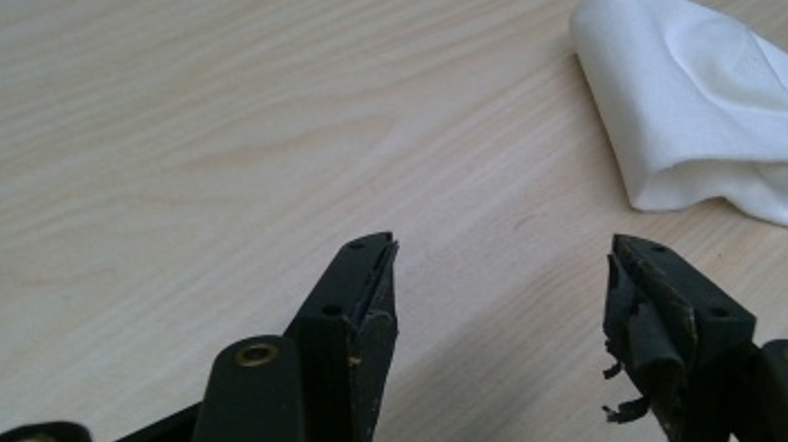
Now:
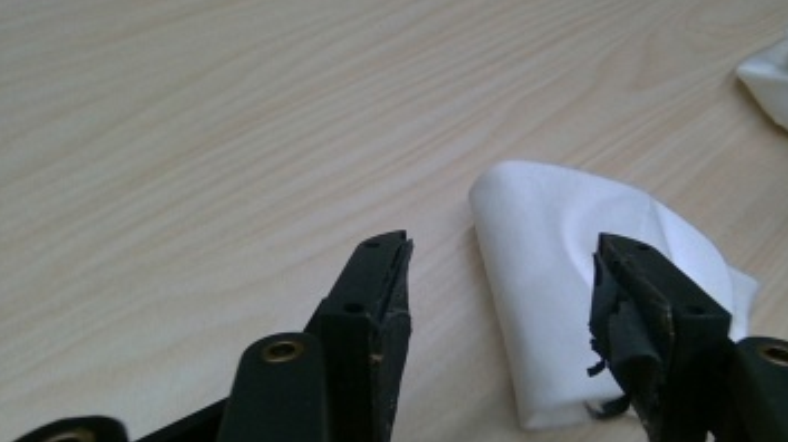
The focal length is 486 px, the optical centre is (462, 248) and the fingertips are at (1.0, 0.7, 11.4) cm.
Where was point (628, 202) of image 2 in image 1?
[725, 25]
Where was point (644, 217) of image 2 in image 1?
[743, 43]
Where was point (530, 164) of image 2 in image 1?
out of view
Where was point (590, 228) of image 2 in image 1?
[691, 39]
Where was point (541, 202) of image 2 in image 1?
[646, 13]
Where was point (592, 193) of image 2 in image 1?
[692, 13]
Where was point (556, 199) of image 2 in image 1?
[660, 12]
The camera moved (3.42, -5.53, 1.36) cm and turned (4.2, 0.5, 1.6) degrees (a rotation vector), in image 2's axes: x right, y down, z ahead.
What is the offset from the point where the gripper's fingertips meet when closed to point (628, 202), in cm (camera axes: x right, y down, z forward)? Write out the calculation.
Match in image 1: (725, 25)
Lens distortion: small
Without the rotation = (725, 25) rotated by (-4.2, -0.5, -1.6) degrees = (706, 61)
Disparity in y = 61 - 202 = -141 px
Pixels from centre = 61 - 248 = -187 px
Depth = (focal length * move down - pixels from centre * move ahead) / disparity = (486 * (-5.53) - (-187) * 1.36) / (-141) = (-2687.58 - (-254.32)) / (-141) = -2433.26 / (-141) = 17.3 cm
Right of the camera = (x - centre x) * depth / focal length = (628 - 462) * 17.3 / 486 = 5.9 cm
Down from the camera = (y - centre y) * depth / focal length = (202 - 248) * 17.3 / 486 = -1.6 cm
Offset = (right, down, depth) - fingertips = (5.9, -1.6, 17.3) - (1.0, 0.7, 11.4) = (4.9, -2.3, 5.9) cm
Is that point where the fingertips would close? no
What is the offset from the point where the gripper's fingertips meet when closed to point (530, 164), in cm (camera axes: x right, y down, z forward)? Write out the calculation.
Match in image 1: out of view, so can't triangulate
Depth: about 16.7 cm
Right of the camera = (x - centre x) * depth / focal length = (530 - 462) * 16.7 / 486 = 2.3 cm
Down from the camera = (y - centre y) * depth / focal length = (164 - 248) * 16.7 / 486 = -2.9 cm
Offset = (right, down, depth) - fingertips = (2.3, -2.9, 16.7) - (1.0, 0.7, 11.4) = (1.3, -3.6, 5.3) cm
Is that point where the fingertips would close? no
